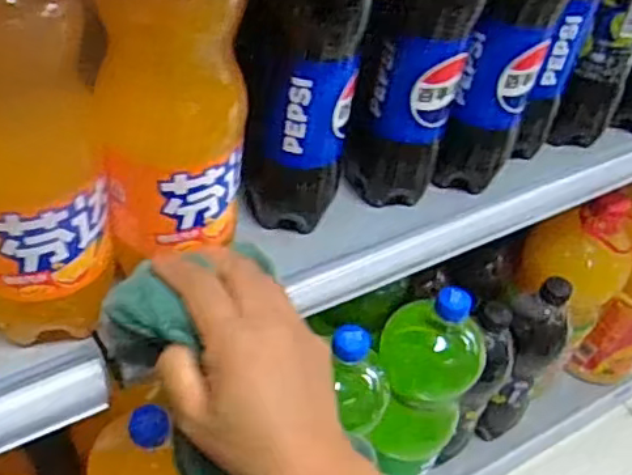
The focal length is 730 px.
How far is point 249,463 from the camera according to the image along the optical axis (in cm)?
34.7

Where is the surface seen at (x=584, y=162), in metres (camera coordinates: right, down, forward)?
(0.227, -0.062, 0.655)

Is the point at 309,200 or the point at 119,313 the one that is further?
the point at 309,200

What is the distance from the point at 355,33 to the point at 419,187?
15.3 cm

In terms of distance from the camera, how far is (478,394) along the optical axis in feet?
2.566

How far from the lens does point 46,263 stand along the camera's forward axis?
1.200 ft

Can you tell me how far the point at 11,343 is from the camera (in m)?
0.411

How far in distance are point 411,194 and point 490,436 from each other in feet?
1.542

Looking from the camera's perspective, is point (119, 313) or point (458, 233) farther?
point (458, 233)

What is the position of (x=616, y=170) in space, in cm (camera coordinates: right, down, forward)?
(26.4, -5.7, 68.1)

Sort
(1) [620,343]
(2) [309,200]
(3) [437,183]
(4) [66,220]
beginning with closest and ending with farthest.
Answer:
(4) [66,220], (2) [309,200], (3) [437,183], (1) [620,343]

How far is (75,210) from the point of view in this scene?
0.357 m

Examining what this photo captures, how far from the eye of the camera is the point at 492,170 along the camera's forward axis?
57.7cm

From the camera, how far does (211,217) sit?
0.414m

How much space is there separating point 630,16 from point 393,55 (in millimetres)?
202

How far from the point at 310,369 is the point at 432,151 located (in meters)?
0.226

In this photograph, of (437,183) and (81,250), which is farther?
(437,183)

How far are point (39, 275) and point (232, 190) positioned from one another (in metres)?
0.117

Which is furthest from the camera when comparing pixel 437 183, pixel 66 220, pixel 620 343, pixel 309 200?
pixel 620 343

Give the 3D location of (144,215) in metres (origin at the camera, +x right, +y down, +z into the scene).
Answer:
(-0.097, -0.012, 0.404)

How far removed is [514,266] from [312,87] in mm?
498

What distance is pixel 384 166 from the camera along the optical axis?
53.6 cm

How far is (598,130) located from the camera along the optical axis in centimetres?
64.3
